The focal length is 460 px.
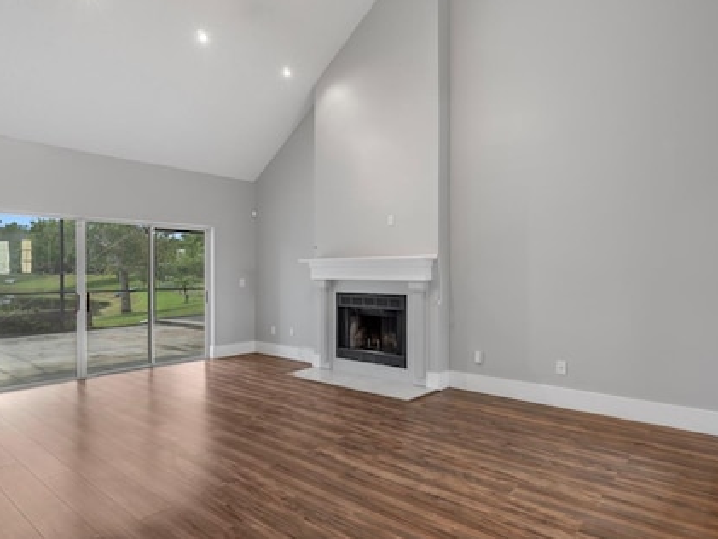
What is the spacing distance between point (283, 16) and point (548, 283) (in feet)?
13.8

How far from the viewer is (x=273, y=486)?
2.86m

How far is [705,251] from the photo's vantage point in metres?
4.09

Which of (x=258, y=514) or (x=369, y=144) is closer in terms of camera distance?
(x=258, y=514)

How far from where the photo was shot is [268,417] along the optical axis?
425 cm

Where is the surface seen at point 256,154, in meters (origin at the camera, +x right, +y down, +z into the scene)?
(-1.67, -1.83, 7.22)

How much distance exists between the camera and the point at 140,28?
15.1 ft

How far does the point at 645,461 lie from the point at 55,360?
6446 millimetres

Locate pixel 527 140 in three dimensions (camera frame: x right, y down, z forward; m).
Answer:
(1.71, -1.32, 4.95)

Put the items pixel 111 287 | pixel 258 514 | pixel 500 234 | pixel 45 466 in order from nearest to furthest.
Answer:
pixel 258 514
pixel 45 466
pixel 500 234
pixel 111 287

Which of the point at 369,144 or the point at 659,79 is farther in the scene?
the point at 369,144

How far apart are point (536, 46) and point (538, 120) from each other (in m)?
0.75

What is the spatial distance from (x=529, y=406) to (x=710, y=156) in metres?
2.67

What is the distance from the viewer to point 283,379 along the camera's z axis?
5735 mm

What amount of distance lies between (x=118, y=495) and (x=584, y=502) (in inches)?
110

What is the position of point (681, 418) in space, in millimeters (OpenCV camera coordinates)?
(2704, 1273, 4163)

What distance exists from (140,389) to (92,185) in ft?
9.02

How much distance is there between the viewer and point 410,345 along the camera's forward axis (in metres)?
5.45

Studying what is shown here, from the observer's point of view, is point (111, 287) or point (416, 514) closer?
point (416, 514)

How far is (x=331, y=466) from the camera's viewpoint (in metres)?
3.20

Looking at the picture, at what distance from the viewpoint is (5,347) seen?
207 inches

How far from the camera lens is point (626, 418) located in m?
4.38

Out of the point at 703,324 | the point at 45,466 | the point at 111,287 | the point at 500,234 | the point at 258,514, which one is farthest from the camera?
the point at 111,287
